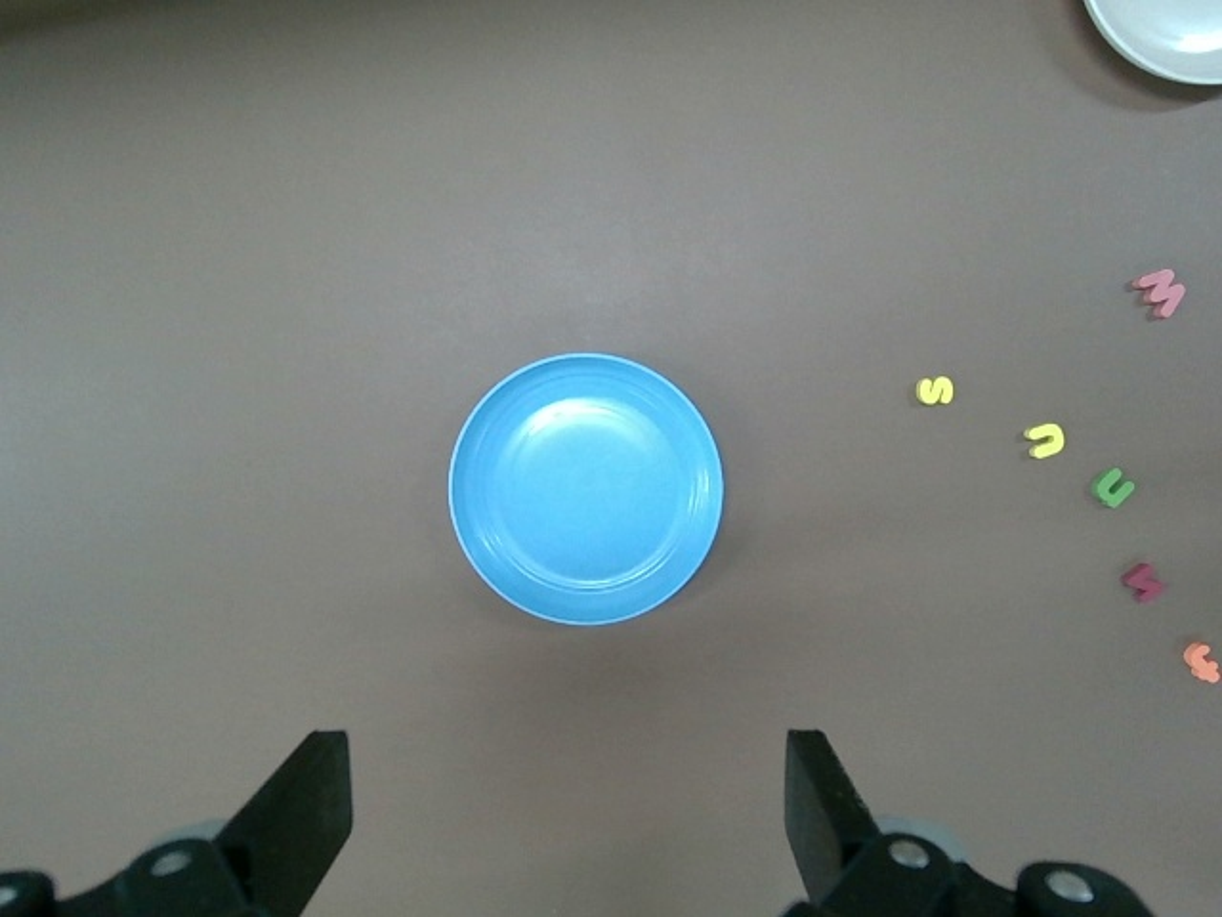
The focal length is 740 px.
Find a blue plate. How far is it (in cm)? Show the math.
Position in the image: (587, 467)
Opposite edges: (449, 489), (722, 489)
Size in pixels = 722 - 449 = 273 px
Actual size: about 19.7 cm
Distance from the camera = focal length * actual size / size in pixels = 740 * 19.7 / 273 = 53.4 cm
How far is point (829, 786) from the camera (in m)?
0.125
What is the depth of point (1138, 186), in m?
0.534
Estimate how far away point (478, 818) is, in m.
0.582
